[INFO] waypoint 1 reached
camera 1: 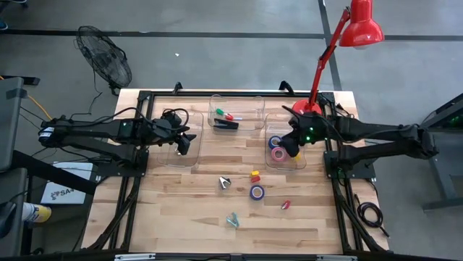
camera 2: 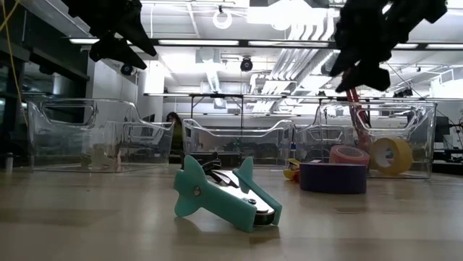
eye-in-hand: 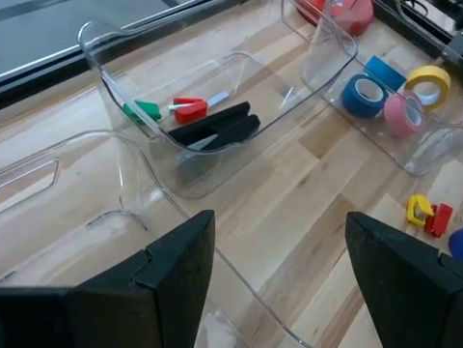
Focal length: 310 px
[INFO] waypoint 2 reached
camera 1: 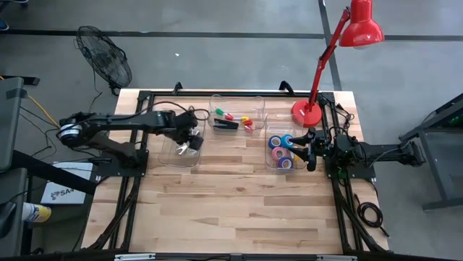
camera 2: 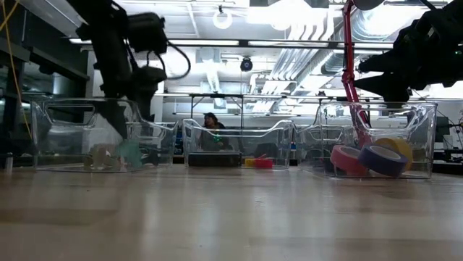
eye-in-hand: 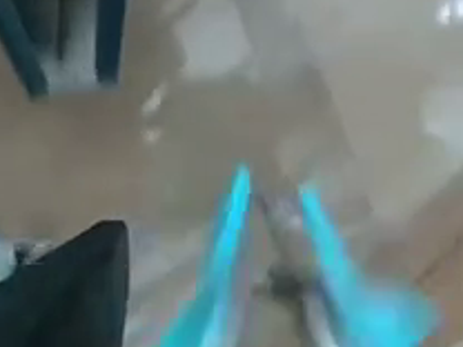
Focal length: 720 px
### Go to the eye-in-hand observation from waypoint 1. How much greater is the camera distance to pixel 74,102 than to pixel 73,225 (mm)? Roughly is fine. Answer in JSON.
{"answer_mm": 68}

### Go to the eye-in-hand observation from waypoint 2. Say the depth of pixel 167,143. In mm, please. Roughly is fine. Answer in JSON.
{"answer_mm": 166}

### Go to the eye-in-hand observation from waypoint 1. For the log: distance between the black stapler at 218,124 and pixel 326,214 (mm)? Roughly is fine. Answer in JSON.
{"answer_mm": 161}

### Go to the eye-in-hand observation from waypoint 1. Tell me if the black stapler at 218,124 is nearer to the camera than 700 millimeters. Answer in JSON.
{"answer": true}

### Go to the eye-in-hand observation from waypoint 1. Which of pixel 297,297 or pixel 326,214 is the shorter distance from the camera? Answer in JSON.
{"answer": "pixel 297,297"}

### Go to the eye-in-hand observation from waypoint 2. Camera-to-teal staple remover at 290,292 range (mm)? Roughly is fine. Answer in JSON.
{"answer_mm": 182}

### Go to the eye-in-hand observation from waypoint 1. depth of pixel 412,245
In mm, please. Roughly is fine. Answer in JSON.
{"answer_mm": 75}

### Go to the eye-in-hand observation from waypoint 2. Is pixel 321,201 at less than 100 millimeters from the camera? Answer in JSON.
{"answer": false}

